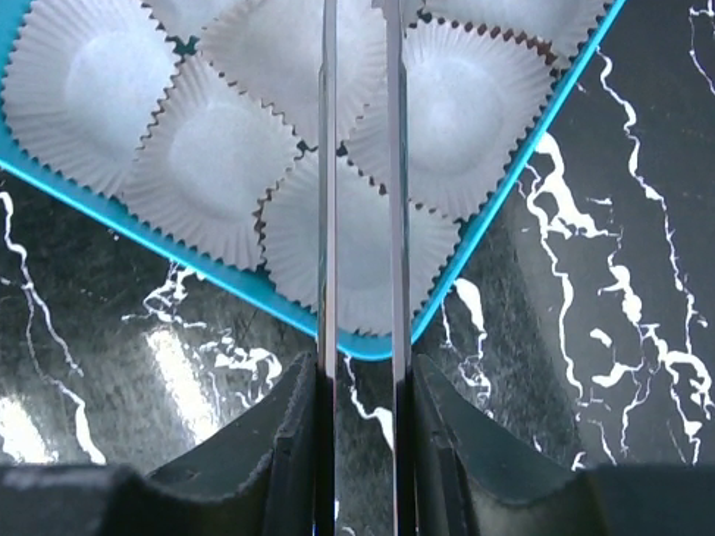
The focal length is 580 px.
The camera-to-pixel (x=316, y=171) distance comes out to 22.9 cm.
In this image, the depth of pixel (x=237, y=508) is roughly 5.4 cm.
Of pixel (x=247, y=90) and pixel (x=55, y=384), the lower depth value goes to pixel (x=247, y=90).
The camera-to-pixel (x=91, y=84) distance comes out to 24.7 cm.
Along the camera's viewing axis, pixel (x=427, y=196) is 23.0 cm out.
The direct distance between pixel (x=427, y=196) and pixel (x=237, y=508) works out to 18.8 cm.
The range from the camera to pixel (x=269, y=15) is 22.2 cm.
